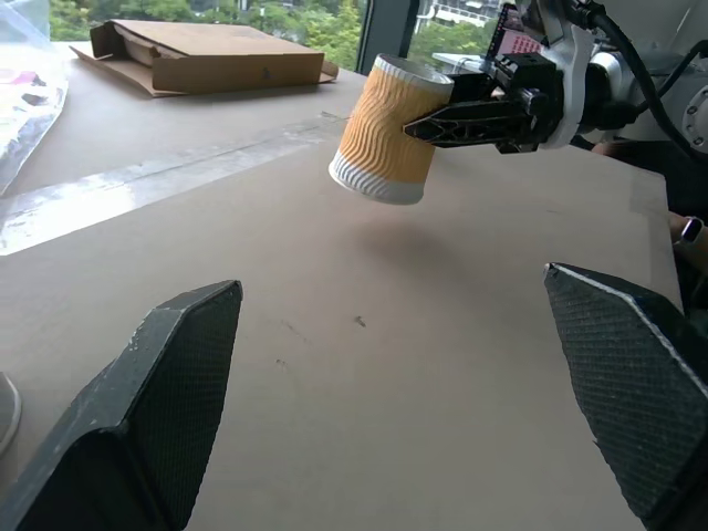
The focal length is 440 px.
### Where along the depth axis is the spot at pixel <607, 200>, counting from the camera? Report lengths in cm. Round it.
Approx. 48 centimetres

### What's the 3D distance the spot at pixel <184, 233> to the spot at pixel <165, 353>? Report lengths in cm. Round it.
Approx. 23 centimetres

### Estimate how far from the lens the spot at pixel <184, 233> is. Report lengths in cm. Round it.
Approx. 28 centimetres

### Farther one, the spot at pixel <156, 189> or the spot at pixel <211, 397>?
The spot at pixel <156, 189>

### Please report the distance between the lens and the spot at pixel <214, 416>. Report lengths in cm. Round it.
Approx. 8 centimetres

